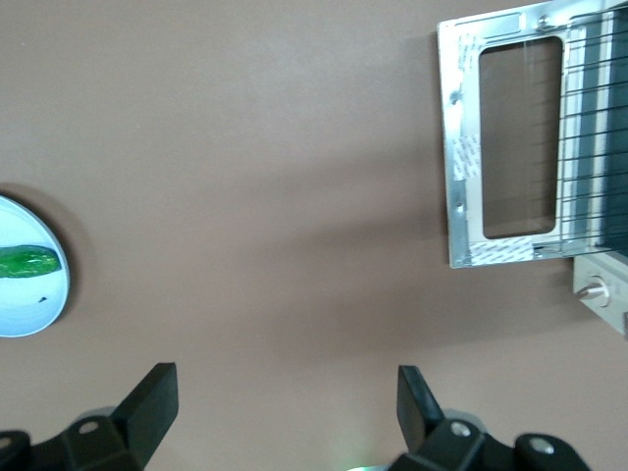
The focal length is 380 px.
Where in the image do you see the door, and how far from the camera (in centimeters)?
(505,137), 47.0 centimeters

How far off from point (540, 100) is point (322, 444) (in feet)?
2.000

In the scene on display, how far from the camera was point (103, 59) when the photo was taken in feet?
1.519

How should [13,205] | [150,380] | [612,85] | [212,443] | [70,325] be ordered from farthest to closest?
[212,443], [70,325], [13,205], [612,85], [150,380]

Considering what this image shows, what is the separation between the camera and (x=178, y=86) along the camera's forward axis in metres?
0.469

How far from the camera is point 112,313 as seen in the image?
0.576 meters

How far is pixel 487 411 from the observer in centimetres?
60.0

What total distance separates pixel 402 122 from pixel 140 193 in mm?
360

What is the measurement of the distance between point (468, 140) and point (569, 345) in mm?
358

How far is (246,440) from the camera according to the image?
641 millimetres

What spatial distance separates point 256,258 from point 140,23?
325 millimetres

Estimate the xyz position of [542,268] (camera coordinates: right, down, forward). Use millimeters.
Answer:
(311, 45, 522)

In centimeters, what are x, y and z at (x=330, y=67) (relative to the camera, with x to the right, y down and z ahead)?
(1.4, -20.4, 45.4)

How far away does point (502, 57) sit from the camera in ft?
1.453

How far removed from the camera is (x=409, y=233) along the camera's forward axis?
1.688 ft

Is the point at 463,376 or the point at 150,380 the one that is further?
the point at 463,376

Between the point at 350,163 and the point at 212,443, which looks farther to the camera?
the point at 212,443

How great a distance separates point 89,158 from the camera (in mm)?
502
